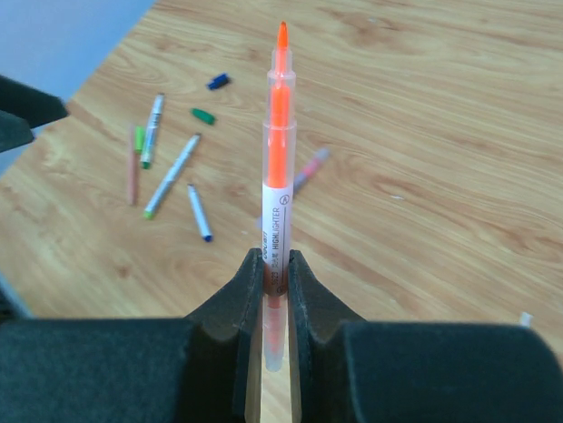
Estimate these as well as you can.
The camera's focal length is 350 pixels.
Which of point (444, 184) or point (28, 271) is the shorter distance from the camera?
a: point (28, 271)
b: point (444, 184)
Answer:
b
distance camera point (25, 256)
a: 29.9 centimeters
b: 49.1 centimeters
Answer:
b
Is point (50, 276) farther from the camera than point (300, 302)?
a: Yes
b: No
Answer:
a
Depth to point (311, 405), please.
a: 13.2 centimeters
b: 28.0 centimeters
c: 6.3 centimeters
d: 3.0 centimeters
Answer:
c
